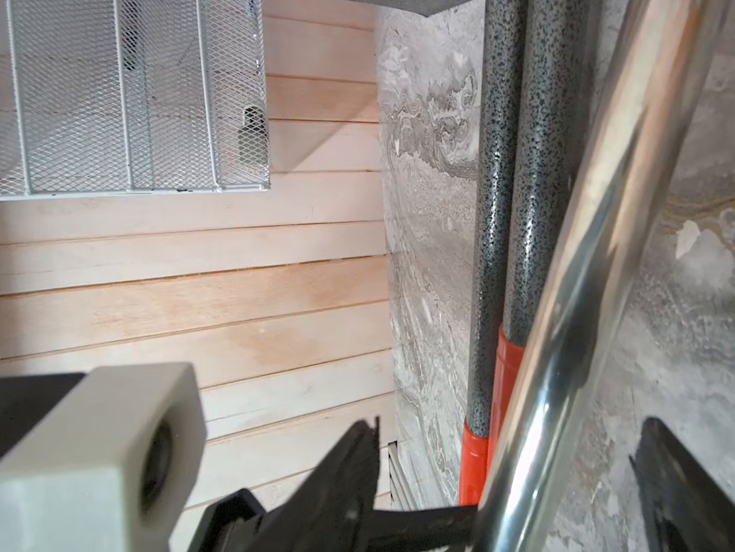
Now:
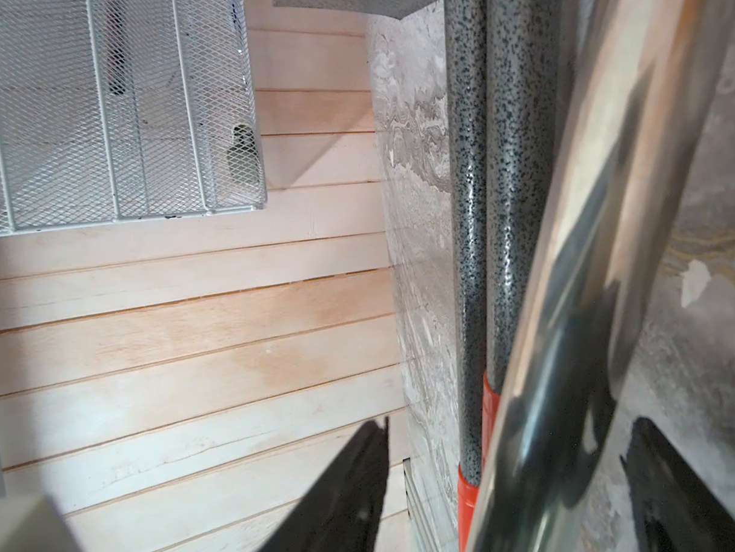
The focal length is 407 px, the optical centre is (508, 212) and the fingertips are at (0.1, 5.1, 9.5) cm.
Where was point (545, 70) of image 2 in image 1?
[573, 67]
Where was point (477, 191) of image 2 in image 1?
[504, 168]
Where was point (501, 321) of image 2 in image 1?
[521, 278]
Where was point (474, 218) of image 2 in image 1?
[499, 192]
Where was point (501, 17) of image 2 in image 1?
[541, 22]
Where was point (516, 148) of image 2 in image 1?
[545, 130]
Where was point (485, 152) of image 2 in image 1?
[516, 133]
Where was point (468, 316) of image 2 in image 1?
[486, 279]
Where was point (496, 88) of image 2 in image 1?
[532, 79]
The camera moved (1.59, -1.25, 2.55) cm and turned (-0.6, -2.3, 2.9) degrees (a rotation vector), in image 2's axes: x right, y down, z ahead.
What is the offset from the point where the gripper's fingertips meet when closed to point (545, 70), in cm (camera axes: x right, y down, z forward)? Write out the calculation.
Same point in image 1: (573, 67)
Lens distortion: small
Corrected for the turn = (573, 67) rotated by (0.6, 2.3, -2.9) degrees = (583, 58)
Shift in x = 583 - 545 = 38 px
Pixels from centre = 583 - 508 = 75 px
Depth = (focal length * move right - pixels from centre * move ahead) / shift = (407 * 1.59 - 75 * 2.55) / 38 = (647.13 - 191.25) / 38 = 455.88 / 38 = 12.0 cm
Right of the camera: about 1.1 cm
Down from the camera: about -3.9 cm
From the fingertips = (right, down, depth) - fingertips = (1.1, -3.9, 12.0) - (0.1, 5.1, 9.5) = (1.0, -9.0, 2.5) cm
Between the fingers? no
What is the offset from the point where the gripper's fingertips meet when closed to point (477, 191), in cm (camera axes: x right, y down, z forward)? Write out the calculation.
Same point in image 1: (504, 168)
Lens distortion: small
Corrected for the turn = (504, 168) rotated by (0.6, 2.3, -2.9) degrees = (518, 164)
Shift in x = 518 - 477 = 41 px
Pixels from centre = 518 - 508 = 10 px
Depth = (focal length * move right - pixels from centre * move ahead) / shift = (407 * 1.59 - 10 * 2.55) / 41 = (647.13 - 25.5) / 41 = 621.63 / 41 = 15.2 cm
Right of the camera = (x - centre x) * depth / focal length = (477 - 508) * 15.2 / 407 = -1.2 cm
Down from the camera = (y - centre y) * depth / focal length = (191 - 212) * 15.2 / 407 = -0.8 cm
From the fingertips = (right, down, depth) - fingertips = (-1.2, -0.8, 15.2) - (0.1, 5.1, 9.5) = (-1.3, -5.9, 5.7) cm
Between the fingers? no
